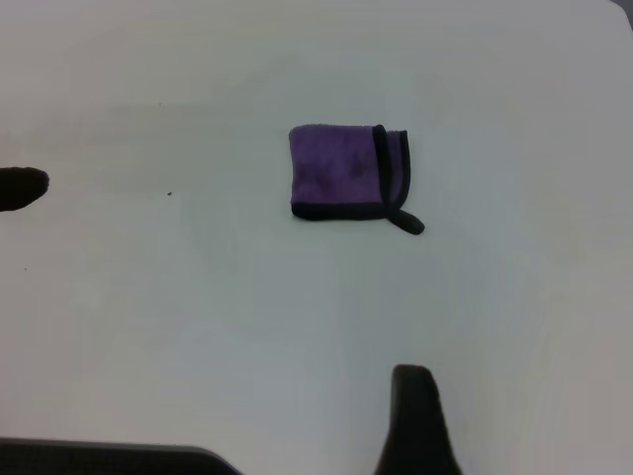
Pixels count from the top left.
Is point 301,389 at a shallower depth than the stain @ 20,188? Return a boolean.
True
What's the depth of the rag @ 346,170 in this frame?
59.6 cm
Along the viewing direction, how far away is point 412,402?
10.6 cm
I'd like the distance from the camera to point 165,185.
60.2 cm
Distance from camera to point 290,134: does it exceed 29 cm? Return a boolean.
True
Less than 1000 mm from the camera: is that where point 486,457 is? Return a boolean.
True
